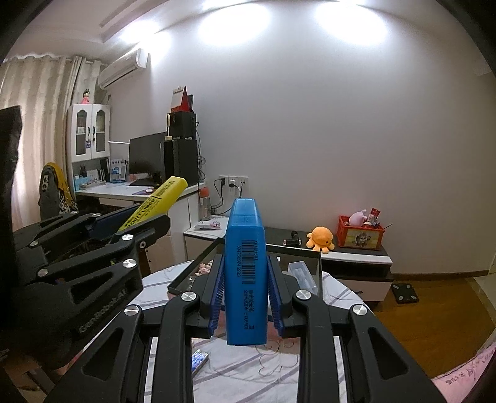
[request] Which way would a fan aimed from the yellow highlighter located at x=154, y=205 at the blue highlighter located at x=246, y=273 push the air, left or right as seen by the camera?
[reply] Right.
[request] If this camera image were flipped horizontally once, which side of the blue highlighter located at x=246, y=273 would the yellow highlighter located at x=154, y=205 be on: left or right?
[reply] Right.
